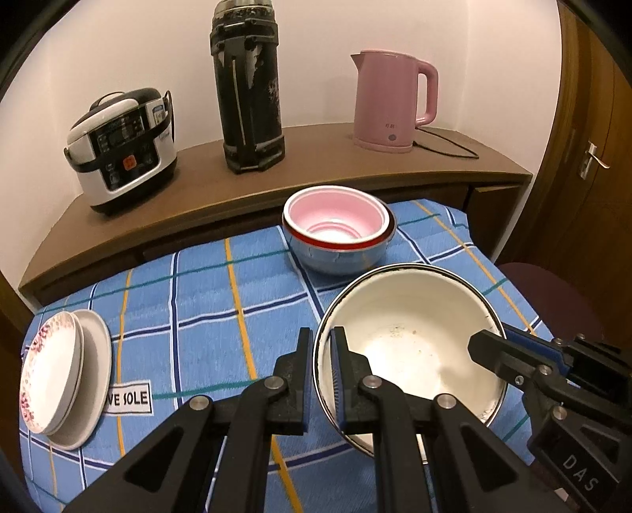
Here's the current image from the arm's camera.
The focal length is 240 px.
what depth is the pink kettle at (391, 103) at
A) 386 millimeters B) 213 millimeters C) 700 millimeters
A)

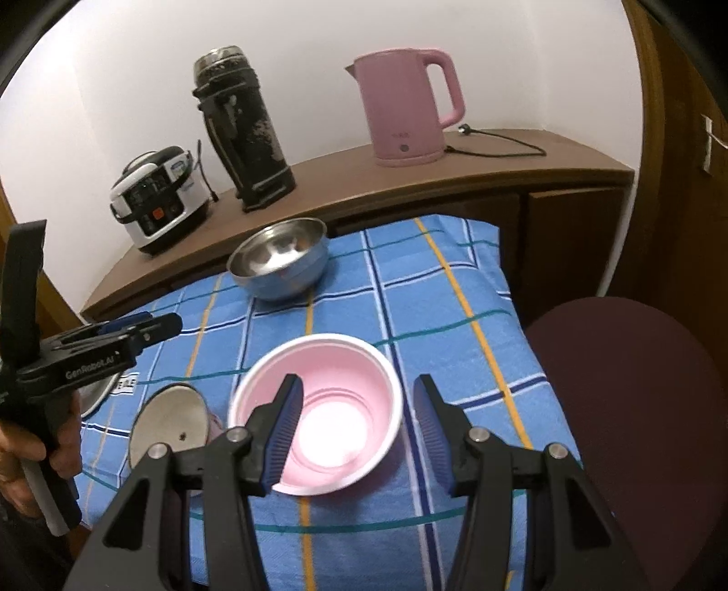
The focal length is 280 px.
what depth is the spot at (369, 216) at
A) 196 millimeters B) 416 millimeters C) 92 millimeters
B)

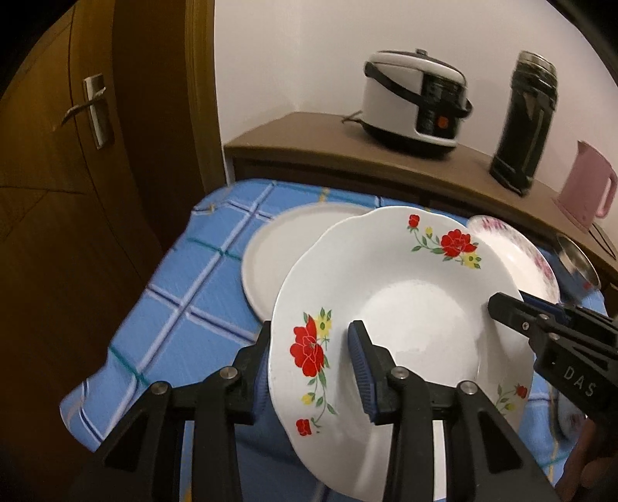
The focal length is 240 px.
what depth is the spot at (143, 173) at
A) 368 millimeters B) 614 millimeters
A)

